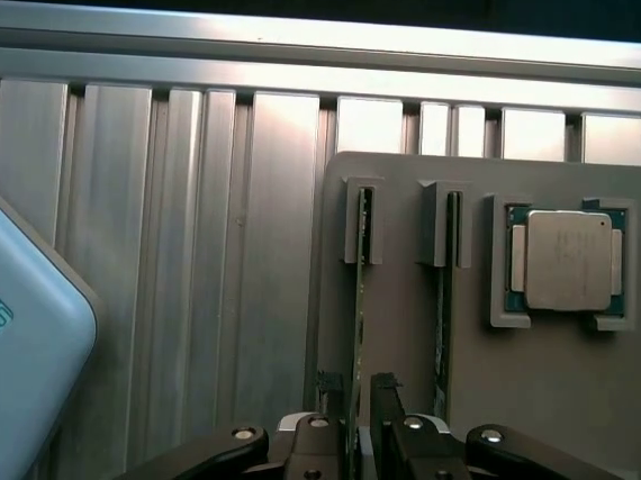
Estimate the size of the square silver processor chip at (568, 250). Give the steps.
True size: about 4.2 cm
Edges: (568, 211), (568, 310)
Size in pixels = 310 - 211 = 99 px
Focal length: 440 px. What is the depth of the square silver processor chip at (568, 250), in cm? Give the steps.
Depth = focal length * true size / size in pixels = 440 * 4.2 / 99 = 18.7 cm
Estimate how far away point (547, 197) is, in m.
0.204
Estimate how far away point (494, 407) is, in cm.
19.8
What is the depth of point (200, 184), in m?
0.209
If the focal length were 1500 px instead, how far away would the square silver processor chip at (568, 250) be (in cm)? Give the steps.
Depth = focal length * true size / size in pixels = 1500 * 4.2 / 99 = 63.6 cm
